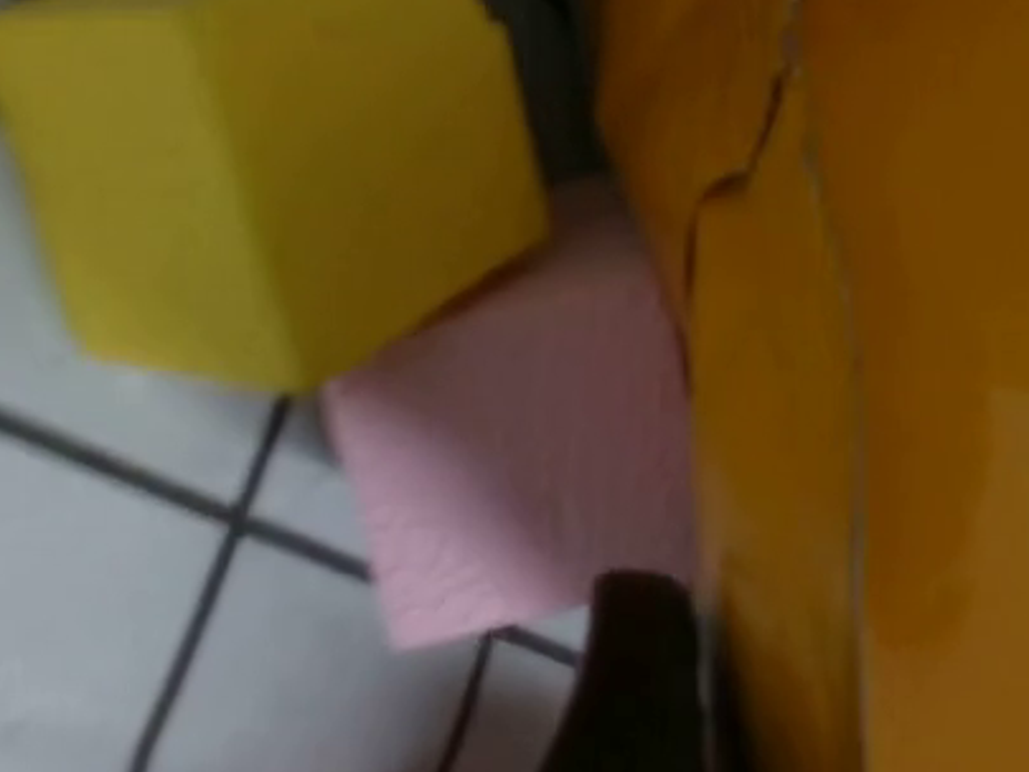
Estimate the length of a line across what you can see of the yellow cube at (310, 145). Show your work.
True span ≈ 5.2 cm
Edges: (42, 235), (514, 77)
Span in pixels = sqrt((514 - 42)^2 + (235 - 77)^2) = 498 px
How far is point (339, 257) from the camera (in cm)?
14.5
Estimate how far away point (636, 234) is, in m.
0.173
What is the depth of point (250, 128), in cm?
13.7
